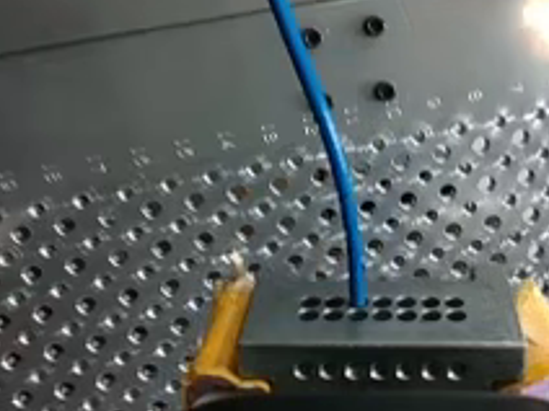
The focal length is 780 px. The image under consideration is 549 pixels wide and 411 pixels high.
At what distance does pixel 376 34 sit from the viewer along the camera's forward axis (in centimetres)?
35.4

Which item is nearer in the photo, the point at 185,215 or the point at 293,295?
the point at 293,295

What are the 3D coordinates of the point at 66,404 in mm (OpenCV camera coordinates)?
(-100, 97, 398)

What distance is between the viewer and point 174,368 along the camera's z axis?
39.4 centimetres

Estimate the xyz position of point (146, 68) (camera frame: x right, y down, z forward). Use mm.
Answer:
(-57, -62, 363)

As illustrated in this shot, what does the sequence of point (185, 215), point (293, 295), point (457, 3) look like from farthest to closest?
1. point (185, 215)
2. point (457, 3)
3. point (293, 295)

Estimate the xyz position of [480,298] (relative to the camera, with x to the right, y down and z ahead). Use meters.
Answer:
(0.034, 0.016, 0.126)

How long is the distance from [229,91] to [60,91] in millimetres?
74

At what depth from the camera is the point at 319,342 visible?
11.9 centimetres

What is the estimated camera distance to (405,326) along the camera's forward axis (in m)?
0.12

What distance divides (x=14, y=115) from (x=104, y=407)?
14.7 cm

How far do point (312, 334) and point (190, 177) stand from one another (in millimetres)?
258

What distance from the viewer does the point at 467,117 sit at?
366 millimetres

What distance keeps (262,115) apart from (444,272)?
119 millimetres

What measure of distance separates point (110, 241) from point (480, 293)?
0.28m

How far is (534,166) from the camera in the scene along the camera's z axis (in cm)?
37.1

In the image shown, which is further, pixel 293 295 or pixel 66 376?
pixel 66 376

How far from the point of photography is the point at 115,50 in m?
0.36

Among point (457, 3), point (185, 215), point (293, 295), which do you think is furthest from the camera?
point (185, 215)

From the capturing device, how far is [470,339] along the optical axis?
116 millimetres

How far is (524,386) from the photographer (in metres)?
0.12

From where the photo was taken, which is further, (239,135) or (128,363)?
(128,363)

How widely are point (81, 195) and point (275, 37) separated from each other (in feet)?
0.38
